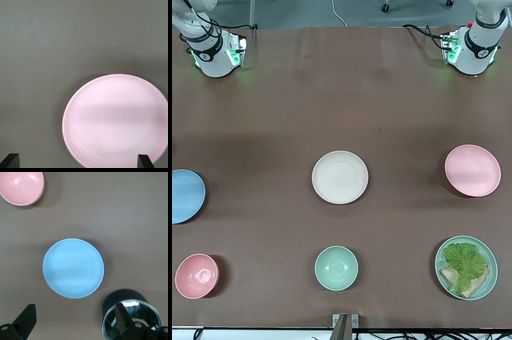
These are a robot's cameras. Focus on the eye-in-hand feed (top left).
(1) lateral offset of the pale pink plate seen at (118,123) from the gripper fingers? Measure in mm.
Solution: 63 millimetres right
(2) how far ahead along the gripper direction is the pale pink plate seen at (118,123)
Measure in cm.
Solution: about 22 centimetres
